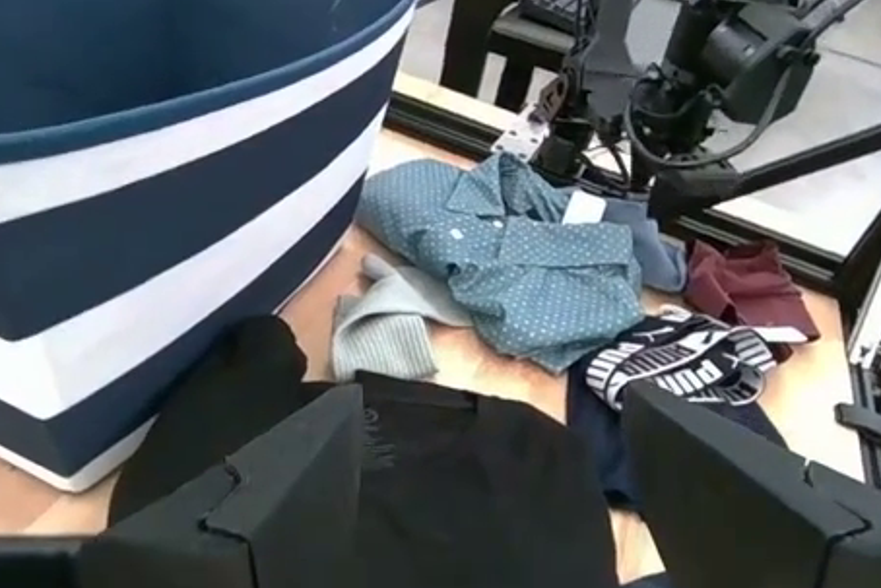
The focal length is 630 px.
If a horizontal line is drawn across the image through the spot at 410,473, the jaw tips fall above it.
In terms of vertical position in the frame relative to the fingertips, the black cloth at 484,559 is further down.
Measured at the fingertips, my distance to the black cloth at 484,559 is 26.0cm.
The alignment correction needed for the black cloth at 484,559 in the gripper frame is 1.9cm right and 19.4cm down.
